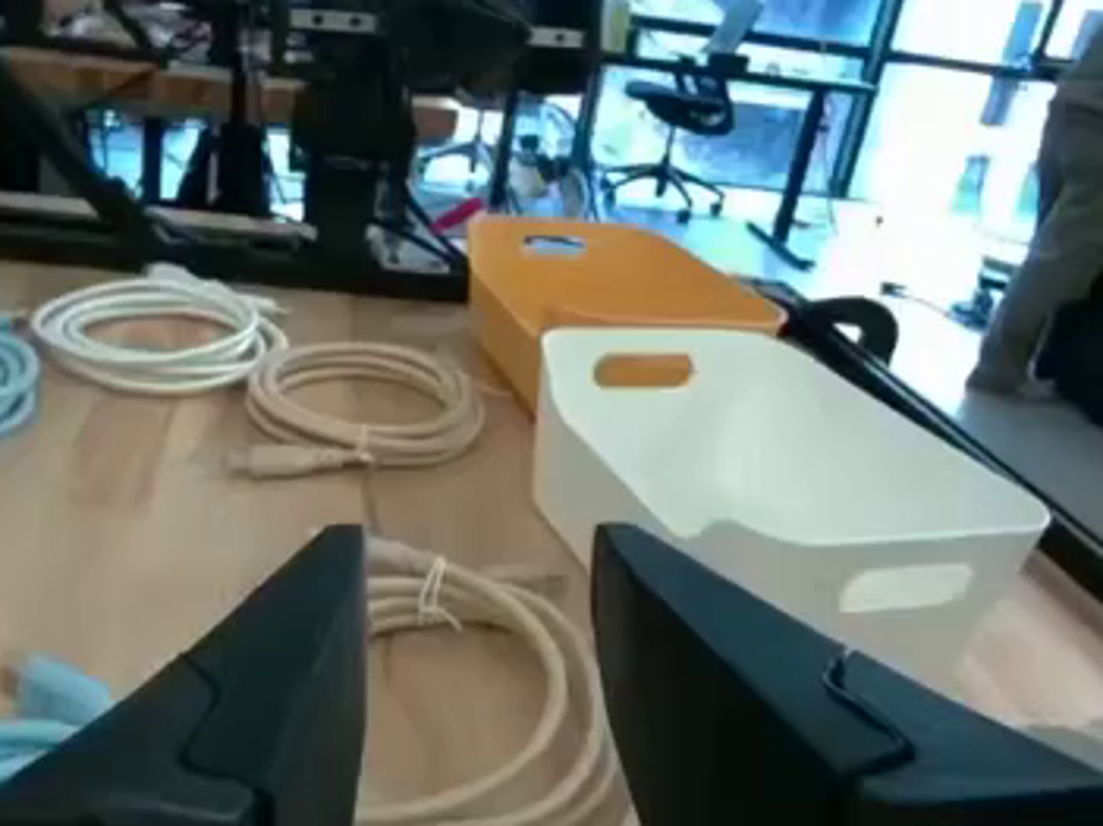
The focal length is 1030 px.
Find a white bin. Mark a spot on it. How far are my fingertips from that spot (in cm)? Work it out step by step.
Where the fingertips would meet: pixel (508, 585), depth ≈ 10.9 cm
White bin: pixel (758, 460), depth ≈ 52.7 cm
Forward = object depth − fingertip depth = 52.7 − 10.9 = 41.8 cm
Right of the fingertips ≈ 17.0 cm
Down from the fingertips ≈ 0.7 cm
Straight-line distance = √(forward² + right² + down²) = √(41.8² + 17.0² + 0.7²) = 45.1 cm
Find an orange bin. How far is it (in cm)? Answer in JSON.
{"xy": [560, 271], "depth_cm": 70.9}
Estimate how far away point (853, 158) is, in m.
4.635
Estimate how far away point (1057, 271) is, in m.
3.000
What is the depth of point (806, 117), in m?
4.549
